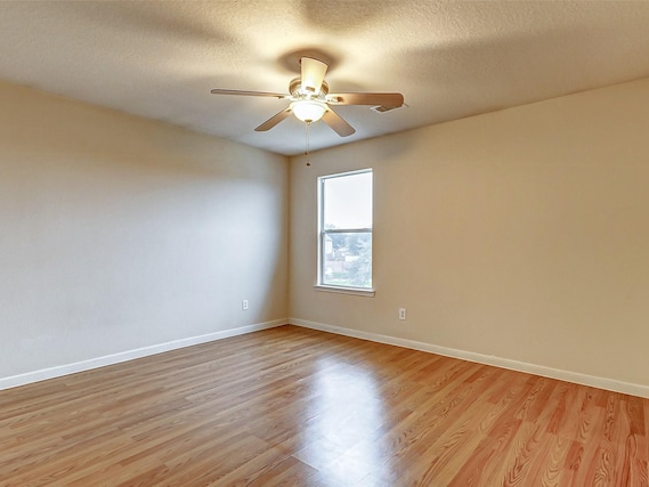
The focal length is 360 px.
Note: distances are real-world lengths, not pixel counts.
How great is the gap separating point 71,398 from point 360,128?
11.4 feet

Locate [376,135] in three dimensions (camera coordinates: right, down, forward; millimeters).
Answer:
(604, -1245, 4115)

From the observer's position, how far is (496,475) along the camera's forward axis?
69.4 inches

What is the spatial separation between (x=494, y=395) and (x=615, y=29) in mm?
2509

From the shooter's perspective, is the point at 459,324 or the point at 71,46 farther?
the point at 459,324

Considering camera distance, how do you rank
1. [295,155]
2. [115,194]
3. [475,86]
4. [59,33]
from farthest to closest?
[295,155] > [115,194] > [475,86] > [59,33]

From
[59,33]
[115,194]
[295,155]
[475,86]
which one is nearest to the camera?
[59,33]

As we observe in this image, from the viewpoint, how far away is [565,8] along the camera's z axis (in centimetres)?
190

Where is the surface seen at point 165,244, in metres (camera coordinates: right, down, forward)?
(-1.67, 0.01, 3.82)

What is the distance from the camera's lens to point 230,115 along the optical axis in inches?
140

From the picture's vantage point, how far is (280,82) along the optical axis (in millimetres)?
2843

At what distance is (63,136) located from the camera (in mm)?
3138

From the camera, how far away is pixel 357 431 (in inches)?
85.5

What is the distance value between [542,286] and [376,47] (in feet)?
7.88

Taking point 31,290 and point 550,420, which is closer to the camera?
point 550,420

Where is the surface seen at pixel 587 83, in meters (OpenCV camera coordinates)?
(2.05, -1.24, 2.76)

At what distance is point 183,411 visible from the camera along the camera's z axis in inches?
96.0

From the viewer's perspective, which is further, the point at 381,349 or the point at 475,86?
the point at 381,349

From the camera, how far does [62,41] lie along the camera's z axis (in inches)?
90.0

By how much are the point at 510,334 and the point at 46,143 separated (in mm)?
4384

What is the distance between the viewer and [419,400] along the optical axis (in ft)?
8.46

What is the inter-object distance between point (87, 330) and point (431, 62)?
11.8 ft

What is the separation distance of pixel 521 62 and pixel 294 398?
2.87m
